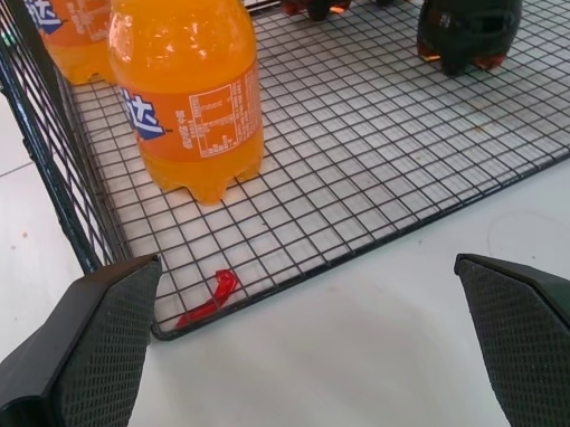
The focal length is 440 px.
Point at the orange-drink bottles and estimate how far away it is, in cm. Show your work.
Location: (187, 81)
Opposite edges: (120, 86), (256, 60)
Apparent size = √((256 - 120)² + (86 - 60)²) = 138 px
Physical size ≈ 5.7 cm
Distance from the camera = focal length × physical size / apparent size = 440 × 5.7 / 138 = 18.2 cm
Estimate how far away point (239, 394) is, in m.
0.157
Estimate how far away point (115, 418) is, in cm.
7.6
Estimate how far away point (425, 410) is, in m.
0.148
